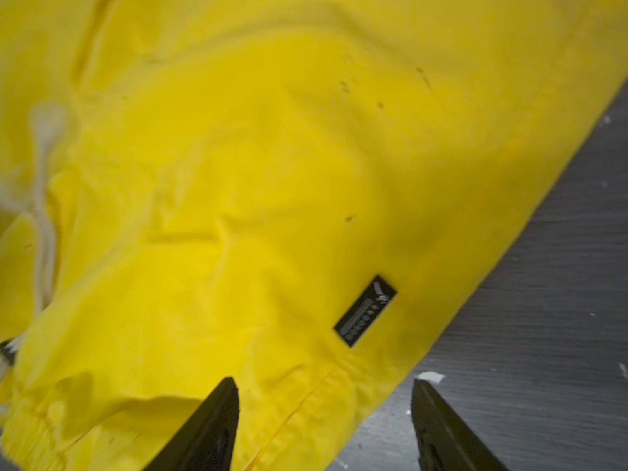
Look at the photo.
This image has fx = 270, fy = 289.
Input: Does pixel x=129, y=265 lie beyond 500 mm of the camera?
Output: No.
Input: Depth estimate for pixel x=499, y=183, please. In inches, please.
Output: 5.4 in.
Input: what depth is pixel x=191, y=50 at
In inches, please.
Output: 7.5 in.
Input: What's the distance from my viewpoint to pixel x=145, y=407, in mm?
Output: 194 mm.
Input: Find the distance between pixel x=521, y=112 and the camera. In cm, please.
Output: 13.3 cm.
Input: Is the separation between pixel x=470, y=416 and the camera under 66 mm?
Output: No.
